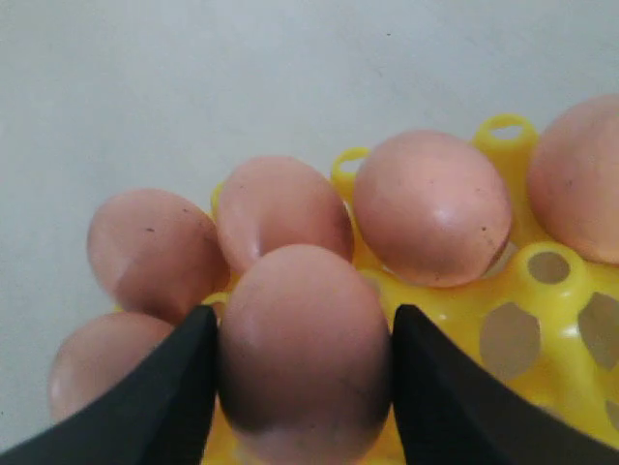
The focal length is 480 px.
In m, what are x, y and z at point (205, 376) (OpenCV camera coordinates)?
(-0.022, 0.035, 0.104)

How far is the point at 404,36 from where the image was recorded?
24.9cm

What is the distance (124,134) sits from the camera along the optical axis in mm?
284

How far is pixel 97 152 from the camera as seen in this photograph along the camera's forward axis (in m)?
0.284

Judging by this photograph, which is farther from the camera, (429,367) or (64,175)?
(64,175)

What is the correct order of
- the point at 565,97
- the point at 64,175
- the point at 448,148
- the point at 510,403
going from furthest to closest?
the point at 64,175 > the point at 565,97 > the point at 448,148 > the point at 510,403

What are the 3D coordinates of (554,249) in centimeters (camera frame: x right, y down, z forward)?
(6.4, 0.9, 12.6)

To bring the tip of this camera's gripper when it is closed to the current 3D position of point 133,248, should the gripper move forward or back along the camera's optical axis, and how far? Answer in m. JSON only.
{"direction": "forward", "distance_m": 0.030}

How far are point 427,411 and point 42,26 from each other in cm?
41.5

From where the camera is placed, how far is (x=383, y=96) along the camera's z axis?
234 mm

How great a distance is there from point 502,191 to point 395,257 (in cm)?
3.4

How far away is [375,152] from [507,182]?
0.043 meters

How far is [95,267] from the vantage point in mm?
158

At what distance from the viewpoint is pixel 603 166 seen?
114mm

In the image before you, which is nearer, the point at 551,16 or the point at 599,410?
the point at 599,410

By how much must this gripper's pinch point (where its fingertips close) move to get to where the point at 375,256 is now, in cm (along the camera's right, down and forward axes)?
(2.1, -1.9, 2.2)

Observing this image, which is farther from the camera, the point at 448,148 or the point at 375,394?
the point at 448,148

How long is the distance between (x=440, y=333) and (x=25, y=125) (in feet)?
1.047

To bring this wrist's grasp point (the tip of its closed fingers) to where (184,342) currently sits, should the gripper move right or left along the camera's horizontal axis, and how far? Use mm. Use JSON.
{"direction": "left", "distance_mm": 25}

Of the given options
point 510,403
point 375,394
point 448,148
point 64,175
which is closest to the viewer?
point 510,403

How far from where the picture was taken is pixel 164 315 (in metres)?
0.156

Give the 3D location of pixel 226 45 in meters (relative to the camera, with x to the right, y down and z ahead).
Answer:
(-0.050, -0.103, 0.294)

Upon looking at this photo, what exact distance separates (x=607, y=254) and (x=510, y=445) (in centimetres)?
7.9

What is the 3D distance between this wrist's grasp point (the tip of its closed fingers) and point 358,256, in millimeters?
39

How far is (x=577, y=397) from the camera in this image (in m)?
0.120

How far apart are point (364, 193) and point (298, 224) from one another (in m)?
0.021

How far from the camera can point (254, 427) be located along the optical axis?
10.1cm
